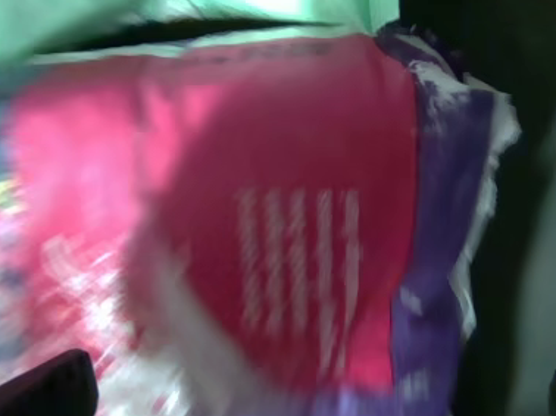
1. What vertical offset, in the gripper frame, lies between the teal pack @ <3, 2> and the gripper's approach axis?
Up: 2.7 inches
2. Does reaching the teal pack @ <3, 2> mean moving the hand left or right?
Left
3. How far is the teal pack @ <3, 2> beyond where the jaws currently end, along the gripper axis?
1.3 inches
